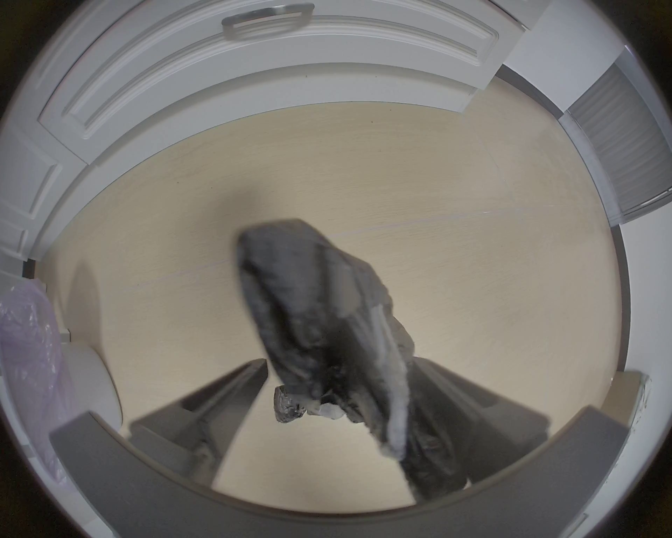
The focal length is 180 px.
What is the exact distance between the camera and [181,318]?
17.9 centimetres

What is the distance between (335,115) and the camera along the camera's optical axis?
248 millimetres

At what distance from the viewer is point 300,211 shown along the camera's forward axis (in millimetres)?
213

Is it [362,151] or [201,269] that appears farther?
[362,151]

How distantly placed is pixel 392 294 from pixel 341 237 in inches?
3.52

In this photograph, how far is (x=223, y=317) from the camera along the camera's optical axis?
185 mm

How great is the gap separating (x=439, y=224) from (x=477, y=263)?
83mm

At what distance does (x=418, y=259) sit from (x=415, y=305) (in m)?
0.057

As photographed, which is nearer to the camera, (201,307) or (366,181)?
(201,307)

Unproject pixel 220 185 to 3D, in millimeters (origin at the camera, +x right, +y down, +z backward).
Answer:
(-160, -117, -212)

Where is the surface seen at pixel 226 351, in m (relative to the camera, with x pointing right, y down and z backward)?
(-0.126, 0.094, -0.178)

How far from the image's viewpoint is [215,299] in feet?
0.614

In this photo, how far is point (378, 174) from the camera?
0.760 feet

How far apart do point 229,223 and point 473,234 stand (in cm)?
34.0

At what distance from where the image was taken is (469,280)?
0.216 metres

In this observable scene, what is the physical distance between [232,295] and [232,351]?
65 millimetres

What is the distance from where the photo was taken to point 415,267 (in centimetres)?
21.2

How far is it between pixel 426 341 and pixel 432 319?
1.10 inches

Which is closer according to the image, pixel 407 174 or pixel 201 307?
pixel 201 307

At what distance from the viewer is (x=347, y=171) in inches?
9.00

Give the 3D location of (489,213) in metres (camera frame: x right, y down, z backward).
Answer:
(0.258, -0.094, -0.241)
